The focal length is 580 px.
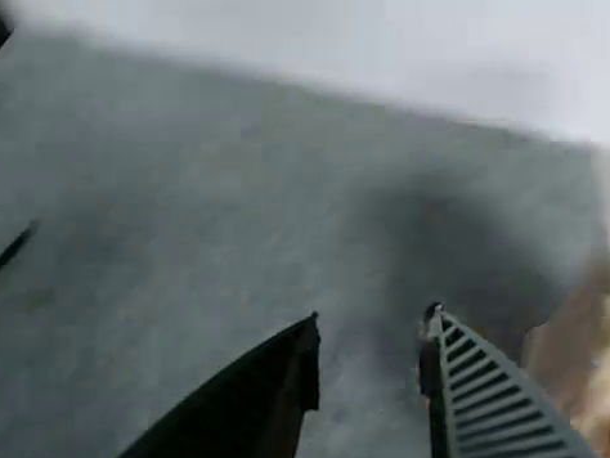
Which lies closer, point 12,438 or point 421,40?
point 12,438

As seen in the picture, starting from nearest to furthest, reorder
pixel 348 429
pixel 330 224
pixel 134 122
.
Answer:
pixel 348 429
pixel 330 224
pixel 134 122

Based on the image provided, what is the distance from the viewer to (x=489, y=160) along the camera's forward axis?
1.415 feet

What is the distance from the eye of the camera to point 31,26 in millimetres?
511

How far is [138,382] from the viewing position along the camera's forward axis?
371 mm

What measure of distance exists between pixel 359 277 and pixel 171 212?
0.469 feet

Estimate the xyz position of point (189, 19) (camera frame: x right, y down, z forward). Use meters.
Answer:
(-0.091, -0.165, 0.474)

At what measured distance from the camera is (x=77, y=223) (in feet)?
1.394

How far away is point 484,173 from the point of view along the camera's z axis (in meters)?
0.426

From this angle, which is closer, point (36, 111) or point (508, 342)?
point (508, 342)

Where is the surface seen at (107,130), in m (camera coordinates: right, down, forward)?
(-0.150, -0.075, 0.459)

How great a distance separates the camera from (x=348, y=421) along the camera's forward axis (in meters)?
0.350

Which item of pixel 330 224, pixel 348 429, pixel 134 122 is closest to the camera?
pixel 348 429

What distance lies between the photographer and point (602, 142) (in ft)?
1.463

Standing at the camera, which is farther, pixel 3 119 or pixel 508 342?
pixel 3 119

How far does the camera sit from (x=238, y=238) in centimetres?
41.4

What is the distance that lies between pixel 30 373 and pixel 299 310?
173mm

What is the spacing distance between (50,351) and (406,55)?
1.056 feet

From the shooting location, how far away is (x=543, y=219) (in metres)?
0.406

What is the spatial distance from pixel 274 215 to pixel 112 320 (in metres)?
0.129

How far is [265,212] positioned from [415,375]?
0.509 feet

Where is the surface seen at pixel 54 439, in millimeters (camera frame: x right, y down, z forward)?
(-150, 126, 358)

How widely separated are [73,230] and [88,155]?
0.063 meters
